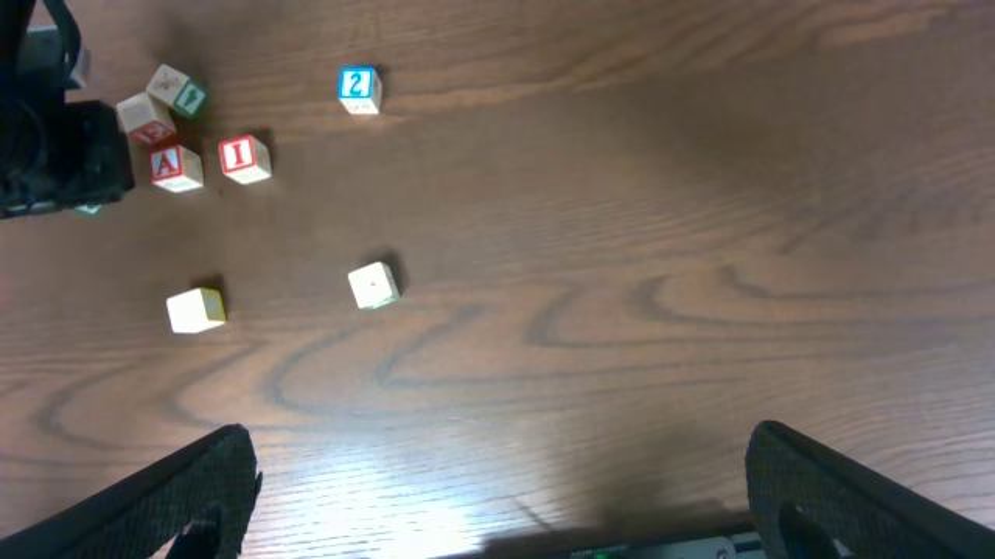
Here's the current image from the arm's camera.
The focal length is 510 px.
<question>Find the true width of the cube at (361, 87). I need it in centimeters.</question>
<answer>3.6 cm</answer>
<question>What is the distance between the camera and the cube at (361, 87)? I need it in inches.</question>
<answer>17.3 in</answer>
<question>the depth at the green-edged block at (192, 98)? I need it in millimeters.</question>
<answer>464 mm</answer>
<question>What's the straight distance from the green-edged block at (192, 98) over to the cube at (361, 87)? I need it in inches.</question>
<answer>6.6 in</answer>
